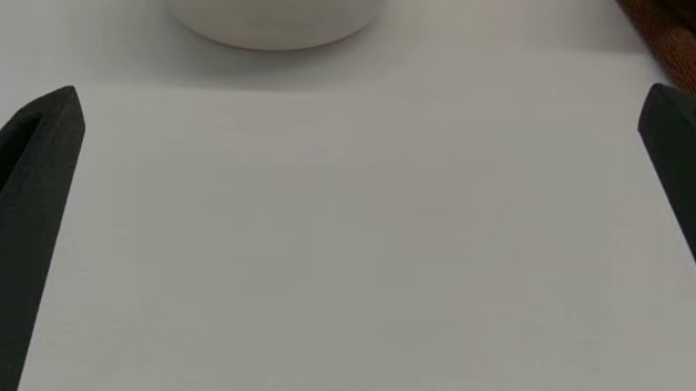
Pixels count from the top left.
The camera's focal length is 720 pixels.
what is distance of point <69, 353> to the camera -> 7.7 in
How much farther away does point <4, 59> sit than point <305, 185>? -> 1.5 in
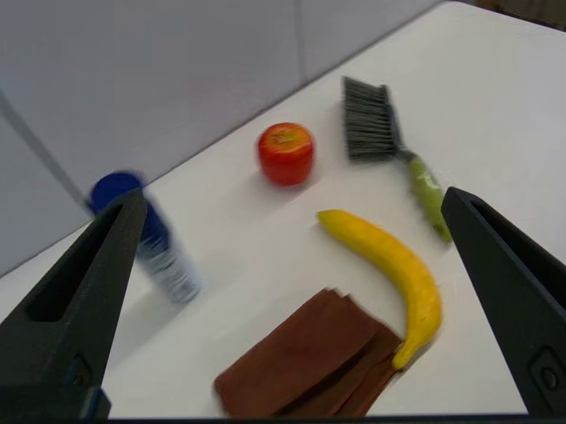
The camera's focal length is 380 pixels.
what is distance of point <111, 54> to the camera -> 16.9 in
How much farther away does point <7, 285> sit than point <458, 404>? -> 6.1 in
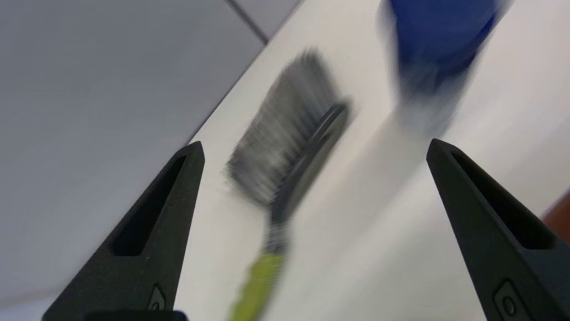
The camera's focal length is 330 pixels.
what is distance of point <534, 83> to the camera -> 10.8 in
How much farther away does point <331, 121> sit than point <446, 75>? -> 5.5 in
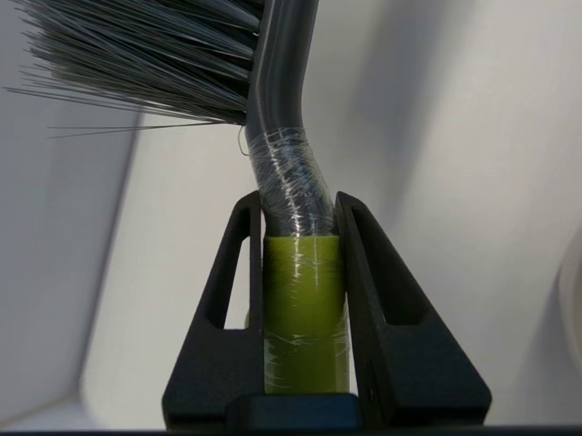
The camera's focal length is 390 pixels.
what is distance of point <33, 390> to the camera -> 12.4 in
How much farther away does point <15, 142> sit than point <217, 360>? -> 6.8 in
